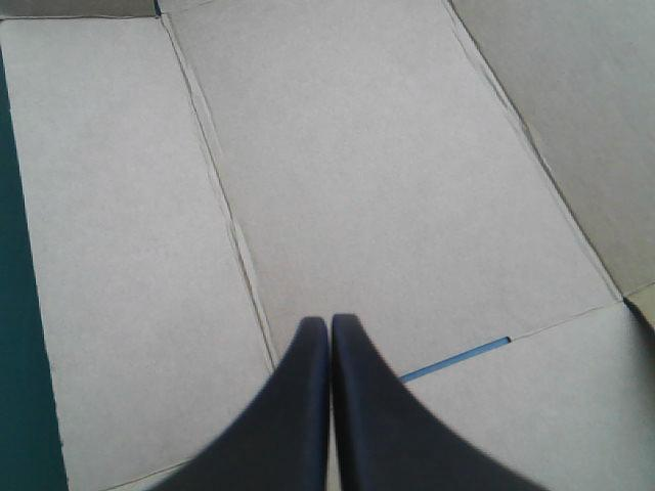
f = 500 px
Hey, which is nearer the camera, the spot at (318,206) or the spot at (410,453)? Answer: the spot at (410,453)
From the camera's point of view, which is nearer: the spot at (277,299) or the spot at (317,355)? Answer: the spot at (317,355)
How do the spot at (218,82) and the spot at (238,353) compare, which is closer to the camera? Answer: the spot at (238,353)
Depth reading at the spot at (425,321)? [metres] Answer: approx. 0.272 meters
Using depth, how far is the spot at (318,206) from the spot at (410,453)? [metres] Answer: approx. 0.234 meters
